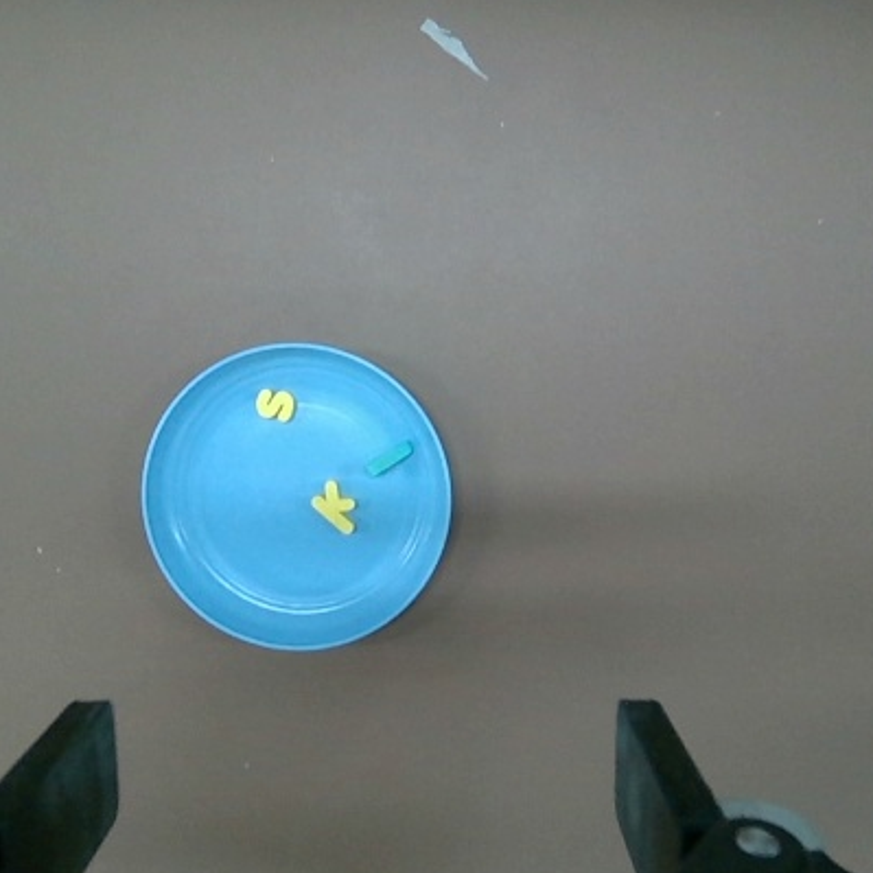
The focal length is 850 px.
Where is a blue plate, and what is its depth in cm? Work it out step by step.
Position in the image: (237, 464)
Edge pixels: (143, 496), (451, 496)
Span in pixels = 451 - 143 = 308 px
Real span: about 19.7 cm
Depth = focal length * real span / span in pixels = 850 * 19.7 / 308 = 54.4 cm
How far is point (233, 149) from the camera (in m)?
0.549
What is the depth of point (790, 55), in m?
0.537
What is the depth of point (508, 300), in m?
0.551
